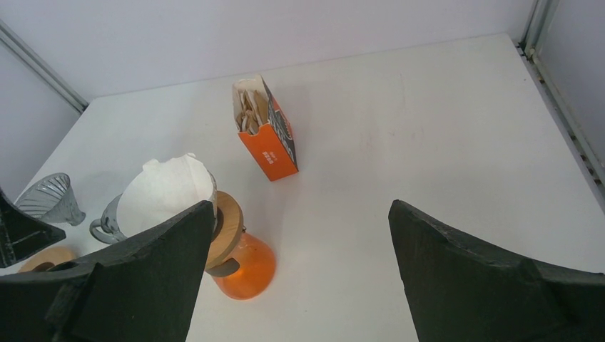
[INFO] side offset from the fingertips to the white paper coffee filter: left: 134 mm
[INFO] remaining end effector advance to the white paper coffee filter: 107 mm
